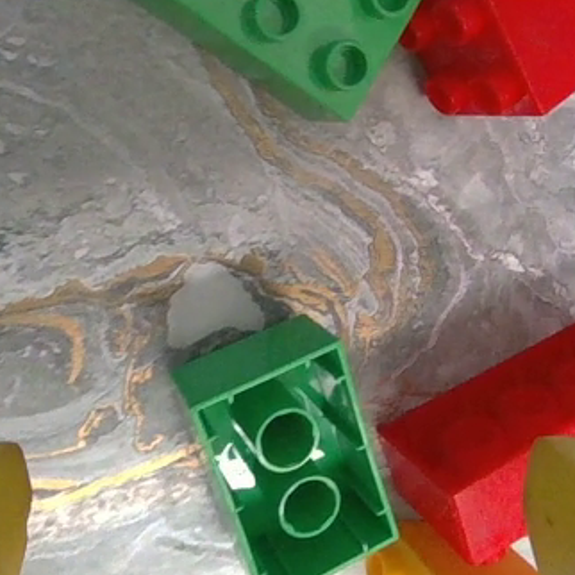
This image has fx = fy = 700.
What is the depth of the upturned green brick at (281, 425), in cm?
14.3
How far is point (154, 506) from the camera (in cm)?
15.2
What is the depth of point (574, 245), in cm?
18.0
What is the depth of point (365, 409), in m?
0.167
